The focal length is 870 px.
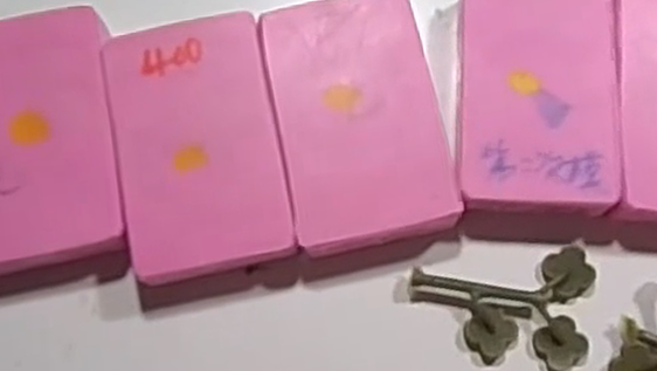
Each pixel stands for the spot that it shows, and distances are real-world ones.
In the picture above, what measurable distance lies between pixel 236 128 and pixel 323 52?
0.108 feet

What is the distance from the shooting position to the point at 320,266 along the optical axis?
250mm

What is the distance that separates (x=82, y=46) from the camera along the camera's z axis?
0.815ft

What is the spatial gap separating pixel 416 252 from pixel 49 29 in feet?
0.405

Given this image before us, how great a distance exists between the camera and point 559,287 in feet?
0.795

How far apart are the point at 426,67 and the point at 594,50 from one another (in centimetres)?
4.8

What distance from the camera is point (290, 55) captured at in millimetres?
247

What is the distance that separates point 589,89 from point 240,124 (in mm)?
99

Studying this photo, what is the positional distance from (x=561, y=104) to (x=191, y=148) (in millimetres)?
104

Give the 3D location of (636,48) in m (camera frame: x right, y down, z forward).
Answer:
(0.087, -0.039, 0.241)

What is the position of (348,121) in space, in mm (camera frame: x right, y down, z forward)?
(6, -18, 244)

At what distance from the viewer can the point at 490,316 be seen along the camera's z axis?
0.241 m

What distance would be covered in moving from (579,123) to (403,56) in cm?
5.3

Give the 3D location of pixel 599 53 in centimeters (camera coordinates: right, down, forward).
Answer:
(7.7, -3.7, 24.2)

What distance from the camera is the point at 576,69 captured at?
0.795 feet

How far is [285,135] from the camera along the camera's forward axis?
0.795 ft

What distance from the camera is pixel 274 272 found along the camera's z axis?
0.250 meters

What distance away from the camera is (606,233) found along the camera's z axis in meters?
0.249
